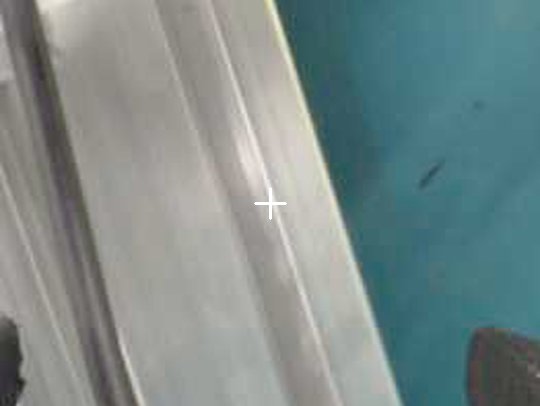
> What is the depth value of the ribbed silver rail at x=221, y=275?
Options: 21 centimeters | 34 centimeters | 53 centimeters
21 centimeters
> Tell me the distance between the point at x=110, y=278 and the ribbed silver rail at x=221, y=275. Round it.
2 centimeters
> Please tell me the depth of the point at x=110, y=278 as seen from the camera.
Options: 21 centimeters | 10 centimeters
21 centimeters
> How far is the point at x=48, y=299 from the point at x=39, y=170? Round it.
2 centimeters
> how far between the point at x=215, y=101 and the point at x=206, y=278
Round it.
3 centimeters
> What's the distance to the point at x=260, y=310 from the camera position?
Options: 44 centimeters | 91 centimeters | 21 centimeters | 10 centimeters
21 centimeters
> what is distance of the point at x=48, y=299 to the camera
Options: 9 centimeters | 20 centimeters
20 centimeters
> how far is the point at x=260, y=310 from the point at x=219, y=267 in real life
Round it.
1 centimeter
